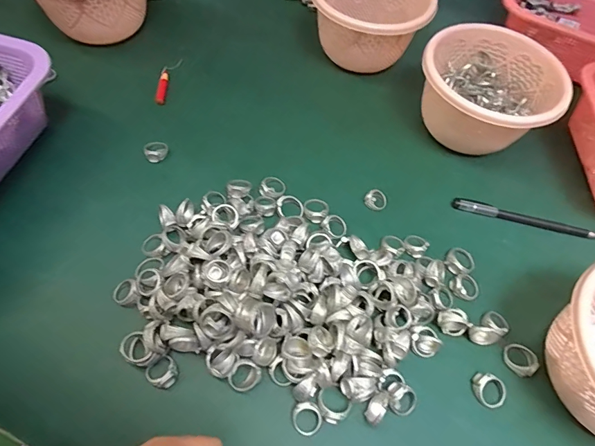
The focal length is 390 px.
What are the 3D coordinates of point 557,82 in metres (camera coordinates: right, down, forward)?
(0.276, -0.148, 0.406)

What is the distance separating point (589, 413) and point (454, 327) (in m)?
0.103

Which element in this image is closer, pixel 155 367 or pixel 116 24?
pixel 155 367

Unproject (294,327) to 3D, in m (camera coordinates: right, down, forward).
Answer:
(-0.002, 0.084, 0.317)

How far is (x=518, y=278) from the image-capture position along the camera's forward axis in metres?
0.379

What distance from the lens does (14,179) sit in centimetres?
37.6

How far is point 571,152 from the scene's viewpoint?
0.466 meters

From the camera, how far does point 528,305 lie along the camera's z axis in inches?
14.30

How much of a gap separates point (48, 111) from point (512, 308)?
1.649ft

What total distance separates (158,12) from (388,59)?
1.059ft

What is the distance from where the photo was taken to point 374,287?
346 mm

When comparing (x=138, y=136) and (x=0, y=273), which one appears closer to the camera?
(x=0, y=273)

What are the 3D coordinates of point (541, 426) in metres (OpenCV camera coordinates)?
(0.194, 0.163, 0.315)

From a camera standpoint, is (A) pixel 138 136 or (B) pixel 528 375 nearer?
(B) pixel 528 375

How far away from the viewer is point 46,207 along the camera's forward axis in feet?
1.182

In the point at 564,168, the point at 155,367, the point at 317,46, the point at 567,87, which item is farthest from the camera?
the point at 317,46

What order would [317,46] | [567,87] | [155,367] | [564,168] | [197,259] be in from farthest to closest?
[317,46] → [564,168] → [567,87] → [197,259] → [155,367]

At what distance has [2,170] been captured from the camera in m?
0.369

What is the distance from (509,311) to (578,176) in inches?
8.21

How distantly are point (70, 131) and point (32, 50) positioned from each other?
0.085 m

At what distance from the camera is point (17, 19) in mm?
519

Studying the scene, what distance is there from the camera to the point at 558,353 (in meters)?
0.301

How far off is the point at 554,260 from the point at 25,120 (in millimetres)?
524
